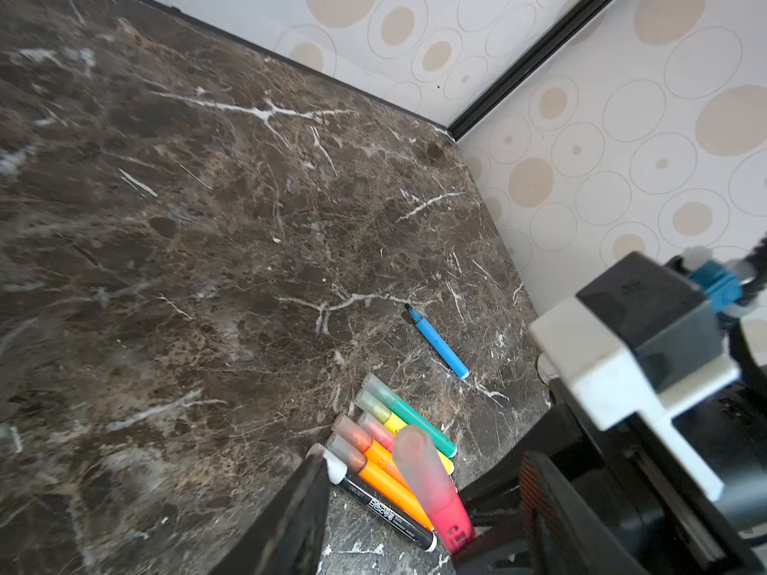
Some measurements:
Give the along-axis distance from the fingertip plane to the pink pen seen at x=415, y=454. (in cm) About 1.9 cm, forward only.
Report the distance the cap seen at x=348, y=454 lies ahead of the fingertips along the gripper's heading. (in cm) About 11.7 cm, forward only.
50 cm forward along the gripper axis — would that still leave it short of the blue pen seen at x=424, y=326? (Y/N) N
Camera distance of the green pen seen at x=373, y=384 in cm? The green pen seen at x=373, y=384 sits about 31.1 cm away.
The green pen seen at x=373, y=384: left or right of the hand? Left, as far as I can tell.
For the cap seen at x=348, y=454, what's the left/right correction for the gripper in cm? Roughly 6.4 cm to the left for the cap seen at x=348, y=454.
What's the horizontal offset of the pink pen seen at x=415, y=454 from the tool tip in this view in cm? From here, 0.4 cm to the left.
